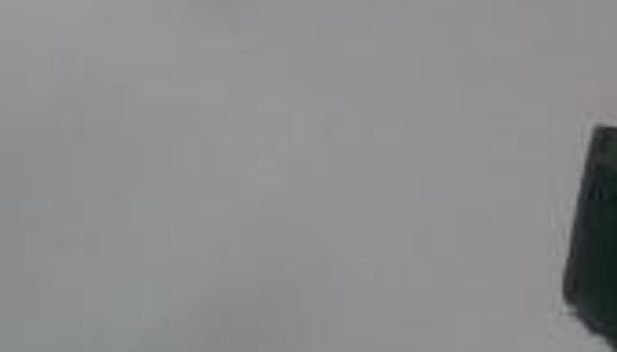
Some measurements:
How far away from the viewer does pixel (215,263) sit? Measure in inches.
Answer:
6.9 in
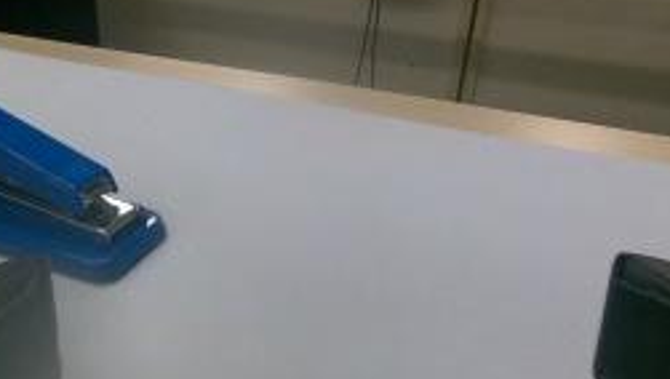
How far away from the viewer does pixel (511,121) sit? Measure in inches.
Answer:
18.5 in
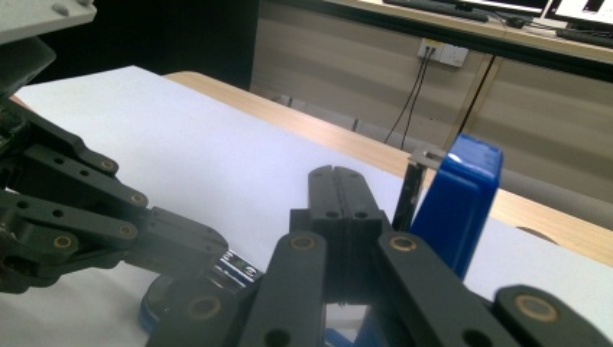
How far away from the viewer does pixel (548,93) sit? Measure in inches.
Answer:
44.1 in
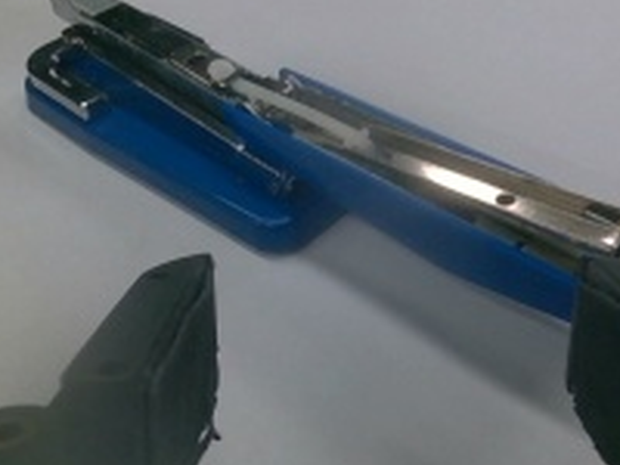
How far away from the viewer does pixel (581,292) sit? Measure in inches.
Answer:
3.5 in
